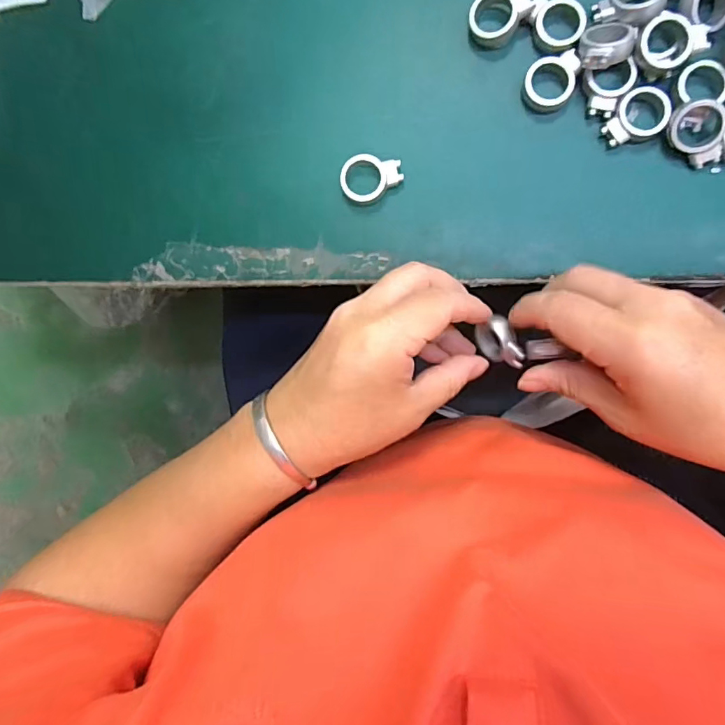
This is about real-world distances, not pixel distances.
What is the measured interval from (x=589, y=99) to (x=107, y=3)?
0.286m

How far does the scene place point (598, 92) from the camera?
24.4 cm

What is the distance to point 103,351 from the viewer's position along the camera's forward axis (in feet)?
3.577

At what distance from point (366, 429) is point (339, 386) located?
0.026 m

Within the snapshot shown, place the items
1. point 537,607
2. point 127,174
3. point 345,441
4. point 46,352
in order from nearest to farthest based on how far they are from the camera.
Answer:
1. point 537,607
2. point 345,441
3. point 127,174
4. point 46,352

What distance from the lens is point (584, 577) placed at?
196 millimetres

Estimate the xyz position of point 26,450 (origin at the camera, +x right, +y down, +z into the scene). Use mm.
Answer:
(-781, 198, 1212)

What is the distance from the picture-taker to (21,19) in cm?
28.6

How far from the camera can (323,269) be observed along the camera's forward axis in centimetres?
28.3

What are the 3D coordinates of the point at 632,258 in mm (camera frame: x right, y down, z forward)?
(148, -58, 260)

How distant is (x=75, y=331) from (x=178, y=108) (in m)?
0.979

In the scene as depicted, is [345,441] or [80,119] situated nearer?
[345,441]

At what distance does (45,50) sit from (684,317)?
1.246ft

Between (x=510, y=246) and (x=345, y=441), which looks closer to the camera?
(x=345, y=441)

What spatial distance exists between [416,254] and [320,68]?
12.0 cm

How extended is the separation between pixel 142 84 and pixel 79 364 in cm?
97.6

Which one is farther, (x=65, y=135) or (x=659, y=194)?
(x=65, y=135)

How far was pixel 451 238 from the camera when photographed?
27.3cm

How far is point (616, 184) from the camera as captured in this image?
25.7 centimetres

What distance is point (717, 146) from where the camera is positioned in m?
0.239

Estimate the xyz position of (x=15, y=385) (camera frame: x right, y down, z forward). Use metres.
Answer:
(-0.806, 0.046, 1.194)

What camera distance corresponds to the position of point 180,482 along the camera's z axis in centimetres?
26.2

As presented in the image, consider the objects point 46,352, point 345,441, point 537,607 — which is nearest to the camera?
point 537,607
